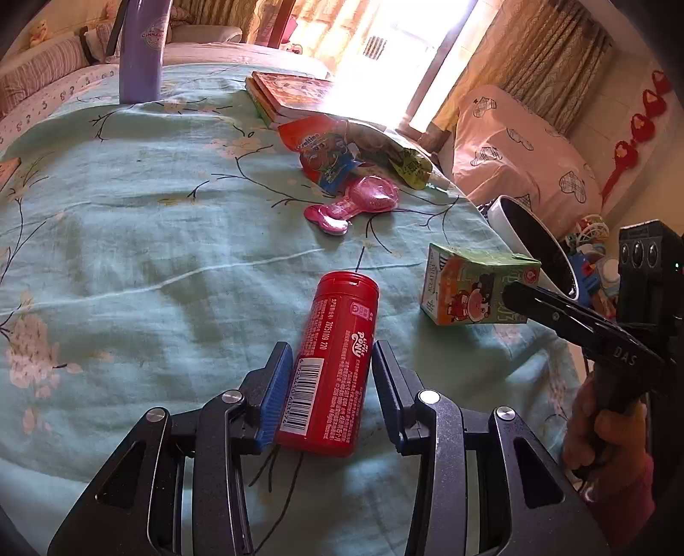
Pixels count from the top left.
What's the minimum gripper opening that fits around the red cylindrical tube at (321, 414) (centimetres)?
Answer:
3.1cm
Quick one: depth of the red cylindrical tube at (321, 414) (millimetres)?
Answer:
92mm
